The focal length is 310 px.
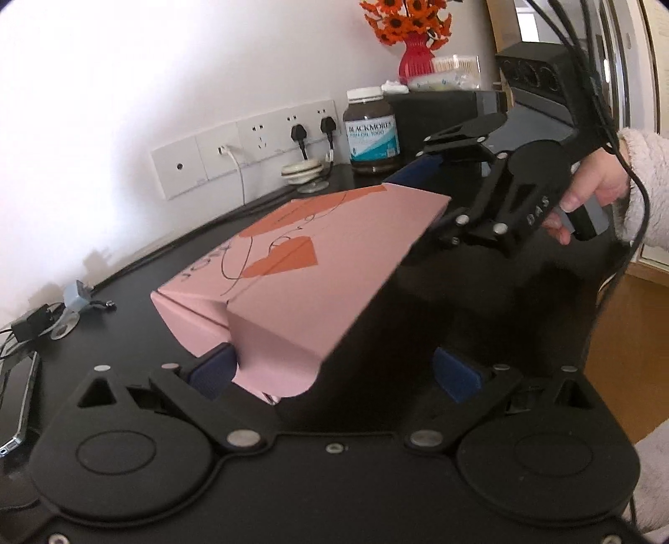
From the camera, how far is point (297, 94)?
579 millimetres

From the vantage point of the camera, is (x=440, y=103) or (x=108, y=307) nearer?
(x=108, y=307)

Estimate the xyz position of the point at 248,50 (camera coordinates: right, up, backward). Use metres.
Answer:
(-0.169, 0.431, -0.474)

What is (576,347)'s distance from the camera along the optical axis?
0.164 metres

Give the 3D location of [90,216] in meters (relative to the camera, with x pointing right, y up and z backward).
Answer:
(-0.390, 0.090, -0.380)

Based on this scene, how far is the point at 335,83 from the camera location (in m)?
0.631

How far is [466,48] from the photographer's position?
92.3 cm

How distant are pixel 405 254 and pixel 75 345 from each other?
14.42 inches

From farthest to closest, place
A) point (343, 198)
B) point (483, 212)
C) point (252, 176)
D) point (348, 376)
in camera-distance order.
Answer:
point (252, 176) > point (343, 198) > point (348, 376) > point (483, 212)

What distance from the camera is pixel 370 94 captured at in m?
0.490

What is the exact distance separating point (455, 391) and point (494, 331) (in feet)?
0.370

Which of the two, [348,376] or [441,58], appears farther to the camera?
[441,58]

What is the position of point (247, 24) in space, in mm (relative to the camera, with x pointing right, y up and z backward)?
(-172, 485, -450)

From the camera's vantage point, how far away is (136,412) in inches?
2.42

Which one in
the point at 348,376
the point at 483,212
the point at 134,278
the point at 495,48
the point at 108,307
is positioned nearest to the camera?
the point at 483,212

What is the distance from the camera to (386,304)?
0.807 feet

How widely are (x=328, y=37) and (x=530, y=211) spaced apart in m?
0.682

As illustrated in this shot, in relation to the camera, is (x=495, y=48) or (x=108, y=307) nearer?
(x=108, y=307)

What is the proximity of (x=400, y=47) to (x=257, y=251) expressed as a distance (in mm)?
875

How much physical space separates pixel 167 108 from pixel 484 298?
53.5cm

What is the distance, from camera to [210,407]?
7.1 centimetres

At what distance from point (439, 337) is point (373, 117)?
16.98 inches

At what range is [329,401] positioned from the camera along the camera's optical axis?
17.8cm
